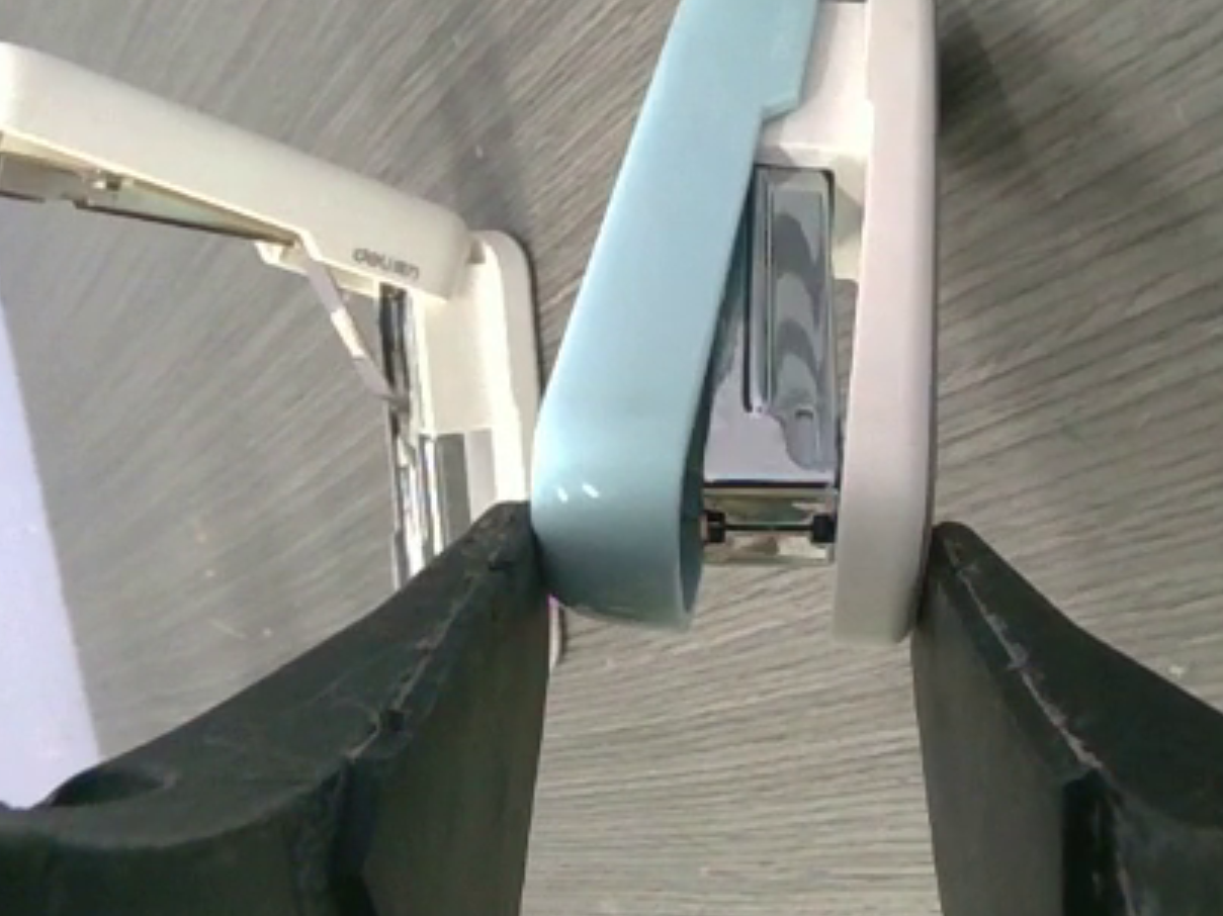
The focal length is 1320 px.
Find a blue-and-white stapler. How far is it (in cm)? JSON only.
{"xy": [735, 429], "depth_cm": 14.0}
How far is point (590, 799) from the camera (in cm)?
31.0
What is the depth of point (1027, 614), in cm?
11.0
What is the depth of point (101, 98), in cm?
24.2
